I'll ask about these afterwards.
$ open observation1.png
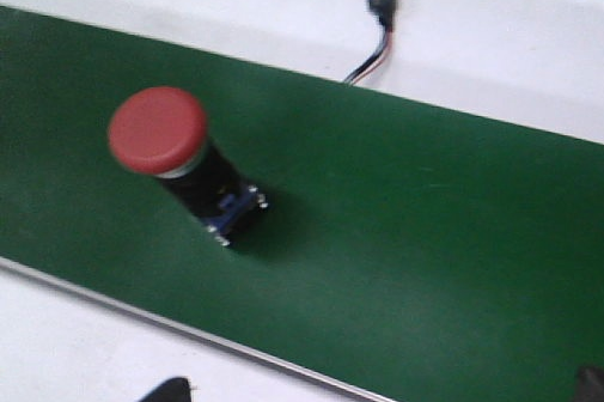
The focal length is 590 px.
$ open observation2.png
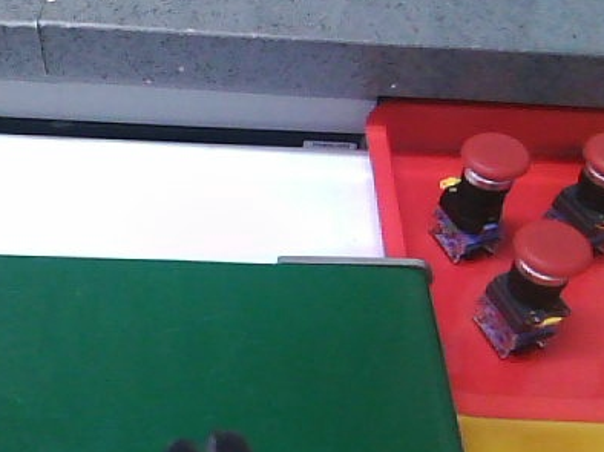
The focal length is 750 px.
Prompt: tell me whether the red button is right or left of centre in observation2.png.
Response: Right

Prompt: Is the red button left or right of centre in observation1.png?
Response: Left

